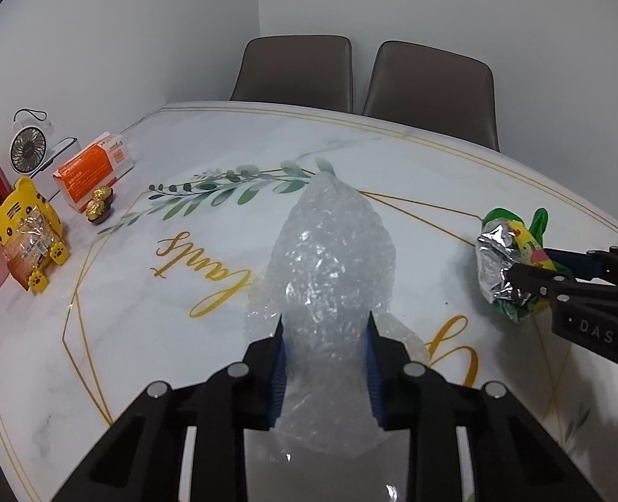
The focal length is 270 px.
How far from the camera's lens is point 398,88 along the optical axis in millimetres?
677

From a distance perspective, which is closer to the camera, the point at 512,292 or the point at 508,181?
the point at 512,292

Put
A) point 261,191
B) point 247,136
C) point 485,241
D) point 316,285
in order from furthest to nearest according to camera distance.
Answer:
point 247,136, point 261,191, point 485,241, point 316,285

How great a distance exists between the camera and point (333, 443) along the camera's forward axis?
106 millimetres

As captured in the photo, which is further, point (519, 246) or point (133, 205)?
point (133, 205)

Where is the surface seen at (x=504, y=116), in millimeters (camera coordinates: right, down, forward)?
(646, -457, 656)

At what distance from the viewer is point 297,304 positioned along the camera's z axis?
10.8 centimetres

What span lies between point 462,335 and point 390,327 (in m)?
0.119

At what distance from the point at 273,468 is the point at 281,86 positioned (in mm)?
923

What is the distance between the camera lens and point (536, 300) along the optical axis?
0.480ft

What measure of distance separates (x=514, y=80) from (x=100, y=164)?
108.5cm

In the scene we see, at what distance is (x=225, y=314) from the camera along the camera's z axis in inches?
8.05

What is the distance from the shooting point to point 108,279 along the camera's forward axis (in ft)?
0.754

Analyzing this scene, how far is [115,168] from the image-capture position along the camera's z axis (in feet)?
1.149

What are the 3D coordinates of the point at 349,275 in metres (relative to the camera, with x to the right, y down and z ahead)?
(0.017, 0.010, 0.113)

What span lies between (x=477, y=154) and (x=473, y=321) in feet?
1.028

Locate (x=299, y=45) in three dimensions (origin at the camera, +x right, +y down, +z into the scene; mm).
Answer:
(-41, -656, 692)

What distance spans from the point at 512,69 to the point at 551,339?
2.836ft

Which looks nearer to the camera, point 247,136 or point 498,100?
point 247,136

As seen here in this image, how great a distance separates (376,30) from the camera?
2.209 feet

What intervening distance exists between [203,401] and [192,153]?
0.416m

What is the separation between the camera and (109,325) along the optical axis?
0.195 metres

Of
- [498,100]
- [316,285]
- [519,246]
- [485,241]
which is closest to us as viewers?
[316,285]
